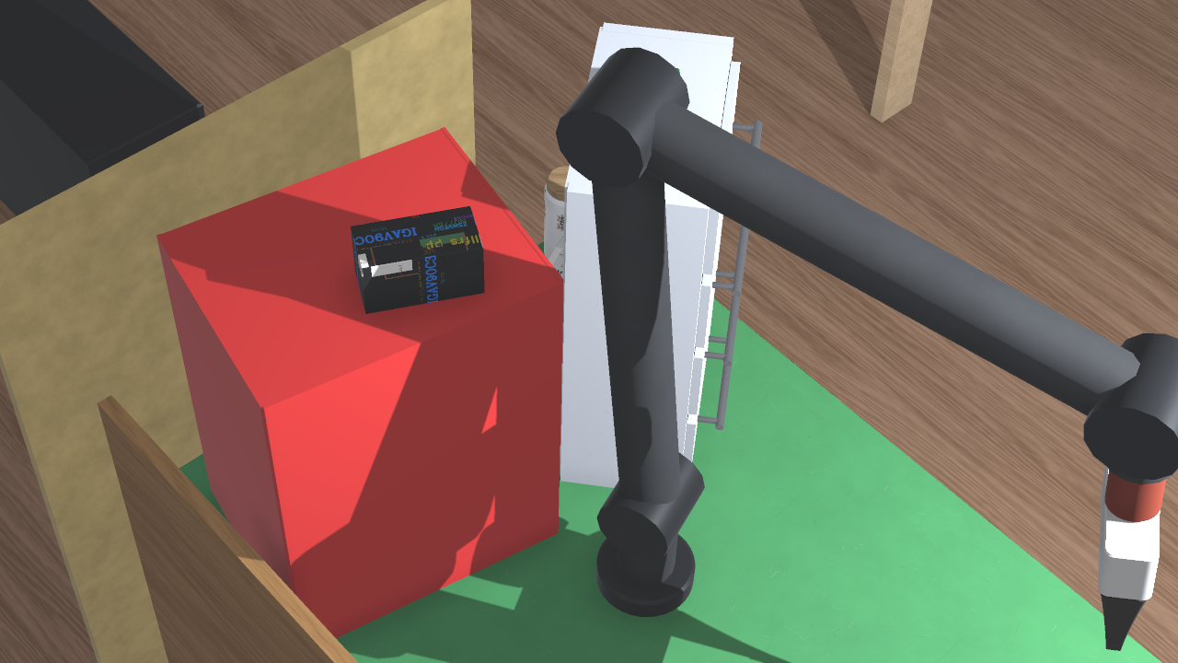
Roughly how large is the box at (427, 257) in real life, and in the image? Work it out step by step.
Physical size ≈ 13.6 cm
Opposite edges: (356, 270), (483, 248)
Apparent size = √((483 - 356)² + (270 - 248)²) = 129 px
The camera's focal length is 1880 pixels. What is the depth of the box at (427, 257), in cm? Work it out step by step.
Distance = focal length × physical size / apparent size = 1880 × 13.6 / 129 = 198.2 cm
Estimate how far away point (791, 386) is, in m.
2.60
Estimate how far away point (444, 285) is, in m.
2.03
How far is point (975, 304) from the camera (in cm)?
176.0
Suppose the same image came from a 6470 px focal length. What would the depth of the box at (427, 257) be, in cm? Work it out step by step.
Distance = focal length × physical size / apparent size = 6470 × 13.6 / 129 = 682.1 cm
